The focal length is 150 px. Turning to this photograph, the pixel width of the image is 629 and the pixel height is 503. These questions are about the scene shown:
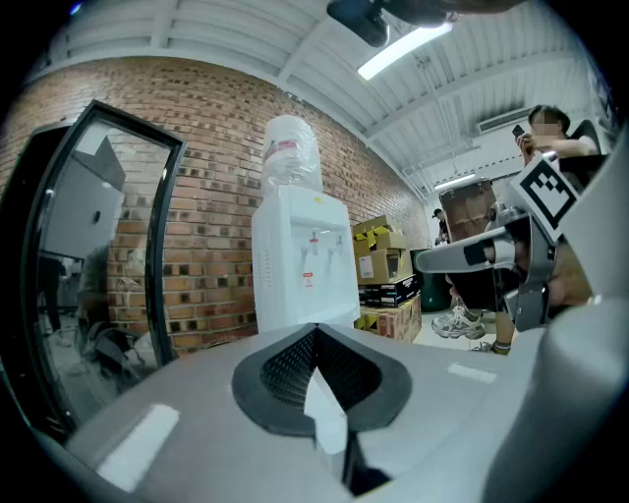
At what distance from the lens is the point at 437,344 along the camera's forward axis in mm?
712

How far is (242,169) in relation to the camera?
0.732 meters

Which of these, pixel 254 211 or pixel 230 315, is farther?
pixel 254 211

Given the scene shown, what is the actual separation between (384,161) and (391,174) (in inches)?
11.15

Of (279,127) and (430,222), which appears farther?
(430,222)

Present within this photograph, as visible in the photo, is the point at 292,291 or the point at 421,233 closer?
the point at 292,291

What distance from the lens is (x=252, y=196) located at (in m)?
0.751

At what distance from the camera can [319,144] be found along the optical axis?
1.226 meters

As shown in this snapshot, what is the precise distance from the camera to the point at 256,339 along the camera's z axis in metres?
0.076

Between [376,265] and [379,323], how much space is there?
0.373 meters

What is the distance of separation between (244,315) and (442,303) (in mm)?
1927

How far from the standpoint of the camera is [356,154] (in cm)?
166.5

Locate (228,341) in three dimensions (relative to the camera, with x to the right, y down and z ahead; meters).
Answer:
(-0.373, 0.394, 0.533)

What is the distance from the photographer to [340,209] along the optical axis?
1.735 feet

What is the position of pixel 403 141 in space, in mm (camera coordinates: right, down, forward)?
(1891, -2322, 2438)

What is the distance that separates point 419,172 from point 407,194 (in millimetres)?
895

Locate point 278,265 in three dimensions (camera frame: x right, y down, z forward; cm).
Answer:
(-9.0, 3.7, 36.8)

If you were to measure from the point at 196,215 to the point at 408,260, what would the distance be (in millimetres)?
1476

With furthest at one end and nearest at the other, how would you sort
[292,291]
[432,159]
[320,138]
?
[432,159]
[320,138]
[292,291]

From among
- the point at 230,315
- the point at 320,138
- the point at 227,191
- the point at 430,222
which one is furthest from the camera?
the point at 430,222

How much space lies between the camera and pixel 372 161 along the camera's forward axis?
2004mm

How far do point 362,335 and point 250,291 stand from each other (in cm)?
68.8

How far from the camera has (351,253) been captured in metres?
0.533
